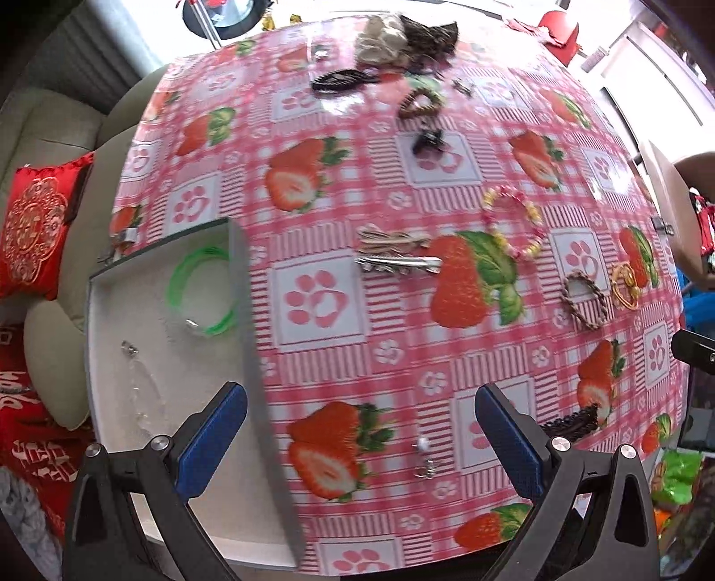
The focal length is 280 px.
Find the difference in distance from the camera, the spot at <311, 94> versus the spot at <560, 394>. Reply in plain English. Something like 6.9 centimetres.
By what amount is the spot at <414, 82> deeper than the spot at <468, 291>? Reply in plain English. It's 4.7 centimetres farther away.
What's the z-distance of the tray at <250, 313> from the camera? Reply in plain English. Estimated at 20.4 centimetres.
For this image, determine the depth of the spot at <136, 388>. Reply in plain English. It's about 19.8 centimetres away.
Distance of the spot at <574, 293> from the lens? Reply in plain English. Somewhere near 19.9 centimetres.
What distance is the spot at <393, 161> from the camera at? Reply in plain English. Somewhere near 23.0 centimetres.
